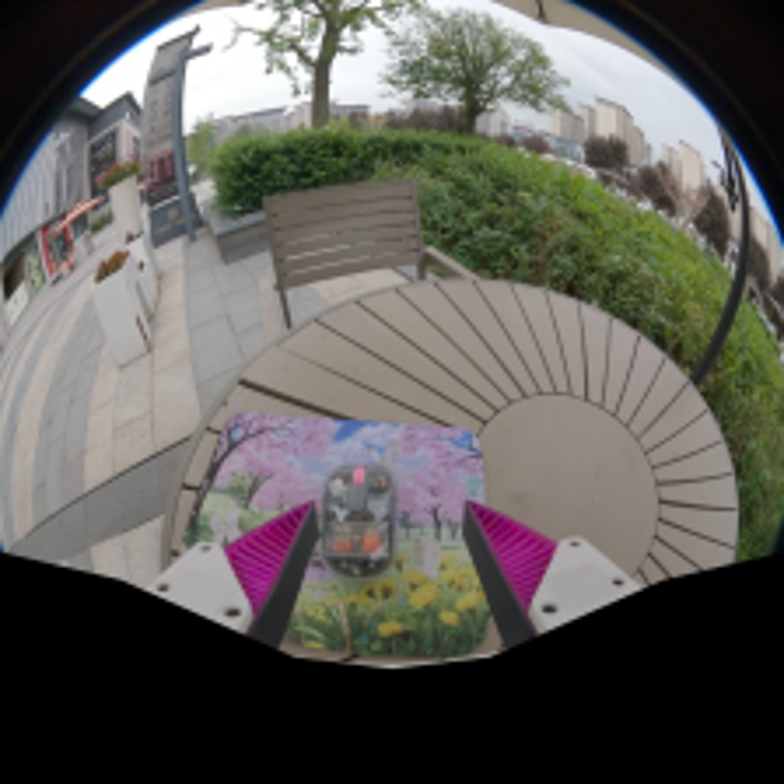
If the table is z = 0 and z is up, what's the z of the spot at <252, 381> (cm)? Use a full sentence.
Relative to the table, the height of the spot at <252, 381> is 0.0 centimetres.

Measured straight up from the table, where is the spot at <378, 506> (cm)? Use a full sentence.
Measured up from the table, the spot at <378, 506> is at 3.2 centimetres.

